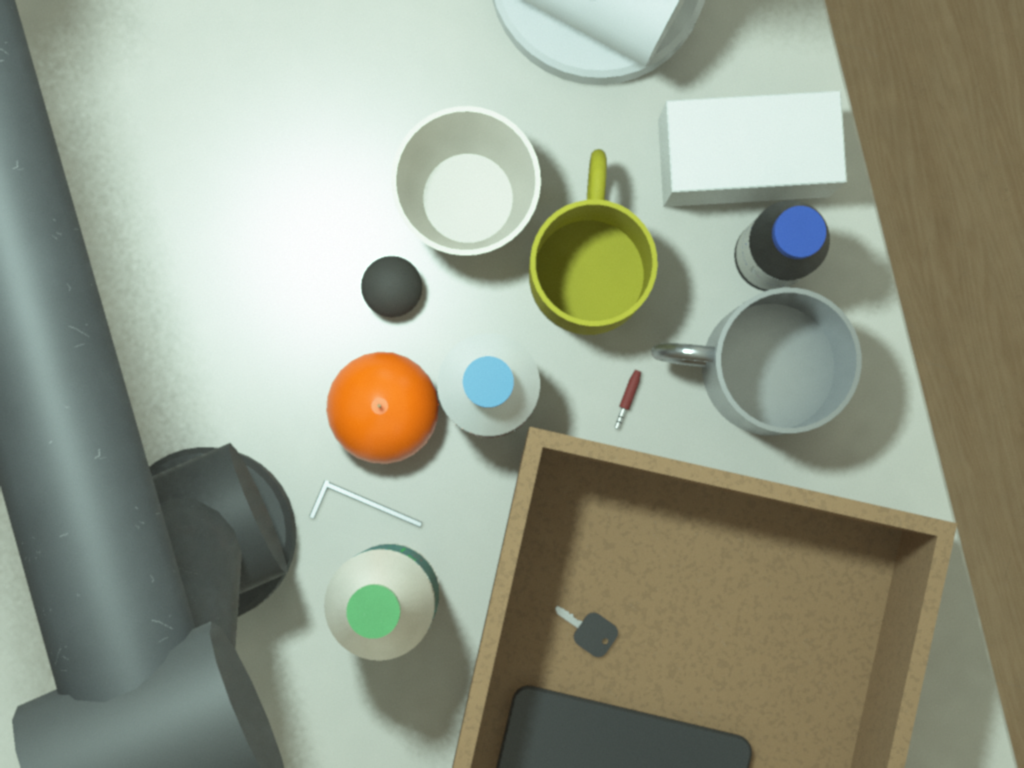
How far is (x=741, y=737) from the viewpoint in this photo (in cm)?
141.2

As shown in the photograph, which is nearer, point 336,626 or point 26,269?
point 26,269

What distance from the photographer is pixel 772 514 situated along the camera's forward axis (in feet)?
4.675

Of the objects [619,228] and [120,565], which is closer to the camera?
[120,565]

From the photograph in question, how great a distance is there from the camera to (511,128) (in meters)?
1.346

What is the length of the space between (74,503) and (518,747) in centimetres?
53.5

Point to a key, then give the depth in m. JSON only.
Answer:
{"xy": [591, 632], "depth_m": 1.418}

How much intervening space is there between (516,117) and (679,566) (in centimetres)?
31.0

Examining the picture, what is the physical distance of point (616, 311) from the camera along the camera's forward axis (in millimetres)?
1429

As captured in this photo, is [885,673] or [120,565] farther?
[885,673]

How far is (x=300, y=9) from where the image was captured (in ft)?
4.723

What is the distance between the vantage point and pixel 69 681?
0.943 m

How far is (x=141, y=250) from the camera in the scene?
143.3cm

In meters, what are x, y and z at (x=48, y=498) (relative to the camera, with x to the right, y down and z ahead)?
(-0.199, 0.049, 0.946)

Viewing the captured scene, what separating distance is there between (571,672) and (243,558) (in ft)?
0.822

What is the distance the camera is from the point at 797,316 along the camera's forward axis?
142.9cm

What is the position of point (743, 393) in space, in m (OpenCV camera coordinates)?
(0.150, 0.006, 1.427)

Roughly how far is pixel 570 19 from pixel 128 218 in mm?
322
